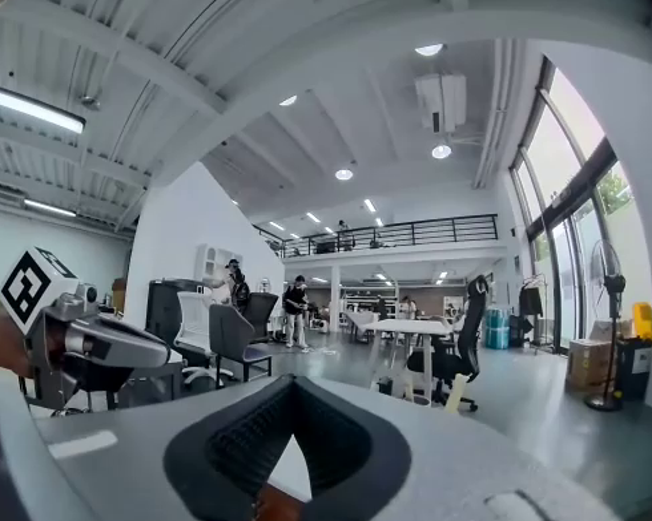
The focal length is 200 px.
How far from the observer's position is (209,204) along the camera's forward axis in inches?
137.81

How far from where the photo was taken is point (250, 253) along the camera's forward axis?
449.9 centimetres

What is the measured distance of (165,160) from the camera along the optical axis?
1.910 m

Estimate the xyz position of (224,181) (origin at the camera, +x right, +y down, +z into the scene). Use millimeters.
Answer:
(-3564, -2942, 6537)

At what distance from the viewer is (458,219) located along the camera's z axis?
18.306 feet

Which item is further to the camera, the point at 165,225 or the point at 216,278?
the point at 216,278

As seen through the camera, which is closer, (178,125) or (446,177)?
(178,125)

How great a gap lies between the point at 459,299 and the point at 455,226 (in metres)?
2.551

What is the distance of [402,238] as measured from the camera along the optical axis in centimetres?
620.8

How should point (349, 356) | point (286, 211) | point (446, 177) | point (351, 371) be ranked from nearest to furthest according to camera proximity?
point (351, 371) → point (349, 356) → point (446, 177) → point (286, 211)

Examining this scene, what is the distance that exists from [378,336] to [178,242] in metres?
3.254

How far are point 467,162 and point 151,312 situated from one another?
312.83 inches

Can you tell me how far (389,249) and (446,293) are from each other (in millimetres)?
2746

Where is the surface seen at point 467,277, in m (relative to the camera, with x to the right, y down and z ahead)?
(4.863, 0.470, 6.379)

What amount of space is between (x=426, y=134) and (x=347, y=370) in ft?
19.467

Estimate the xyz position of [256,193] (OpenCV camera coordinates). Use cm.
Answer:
(-270.4, -272.3, 759.7)

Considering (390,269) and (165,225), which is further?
(390,269)

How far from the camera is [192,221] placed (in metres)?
3.100

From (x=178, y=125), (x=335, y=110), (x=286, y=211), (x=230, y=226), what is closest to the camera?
(x=178, y=125)

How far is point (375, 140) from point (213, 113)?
211.03 inches

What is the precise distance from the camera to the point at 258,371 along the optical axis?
6.735 feet

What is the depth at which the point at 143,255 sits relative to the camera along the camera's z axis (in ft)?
6.194

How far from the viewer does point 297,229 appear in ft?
26.635
